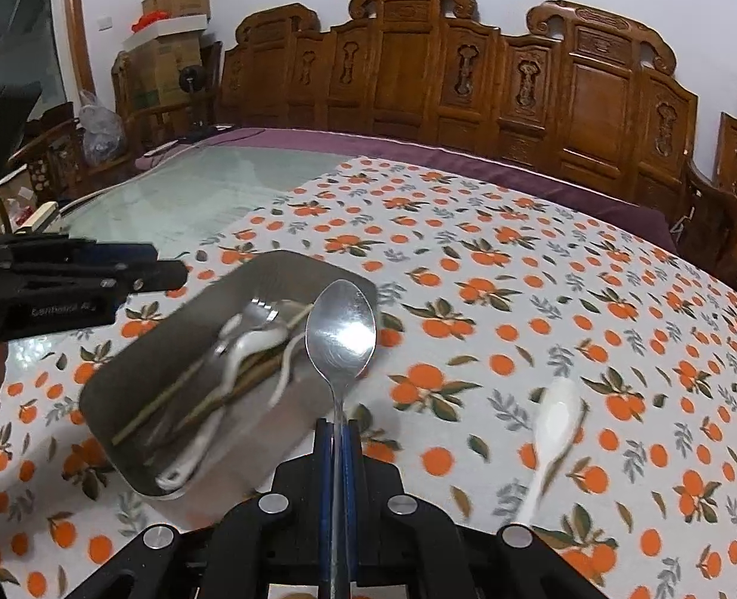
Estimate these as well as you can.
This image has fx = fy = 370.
Prompt: How far is the metal spoon at (342, 327) away from the white spoon at (557, 422)? Tell me briefly.
Response: Looks like 18.2 cm.

Prompt: depth from camera for the tray at (148, 351)
Answer in a sentence.
Response: It's about 22.9 cm away.

Prompt: Tell which is farther away: the white spoon at (557, 422) or the metal spoon at (342, 327). Answer in a sentence.
Response: The white spoon is deeper.

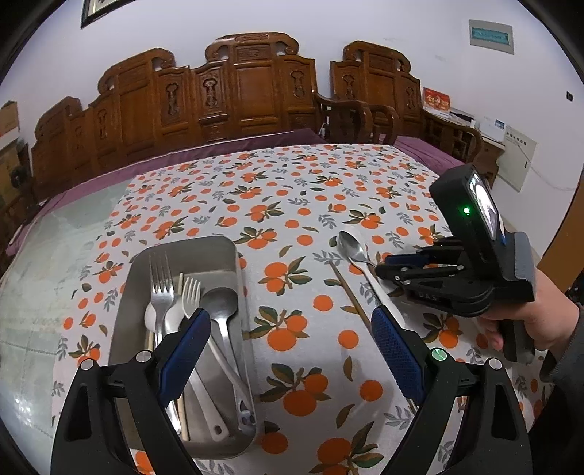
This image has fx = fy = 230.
Prompt: How far is the carved wooden bench at (252, 88) away from the steel tray at (226, 249)? Tell me briefly.
Response: Looks like 115.5 cm.

Prompt: depth from camera for the carved wooden bench at (252, 88)
Answer in a sentence.
Response: It's about 98.2 cm away.

Prompt: Tell which is farther away: the steel tray at (226, 249) or the purple cushion at (109, 175). Answer in a sentence.
Response: The purple cushion is deeper.

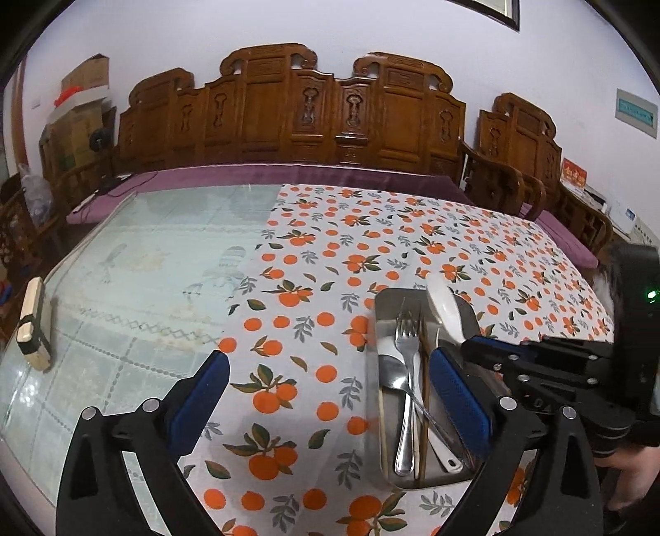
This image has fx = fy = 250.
Prompt: How far is the orange-print tablecloth at (330, 247) away from the table at (136, 264)? Tell me briefly.
Response: Looks like 36.2 cm.

Prompt: depth from camera for the table at (136, 264)
Answer in a sentence.
Response: It's about 36.9 cm away.

Prompt: Tell which is farther away: the fork at (407, 346) or the orange-print tablecloth at (330, 247). Answer in a sentence.
Response: The orange-print tablecloth is deeper.

